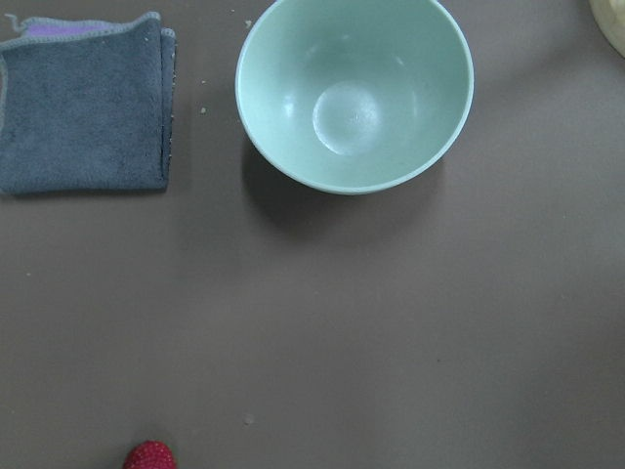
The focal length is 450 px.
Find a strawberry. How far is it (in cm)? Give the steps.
Position in the image: (152, 454)
Opposite edges: (128, 454), (172, 454)
Apparent size = 172 - 128 = 44 px
Physical size ≈ 2.5 cm
Depth = focal length * physical size / apparent size = 450 * 2.5 / 44 = 25.6 cm
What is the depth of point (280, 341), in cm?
29.2
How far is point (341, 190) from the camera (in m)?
0.243
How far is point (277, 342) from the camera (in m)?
0.292
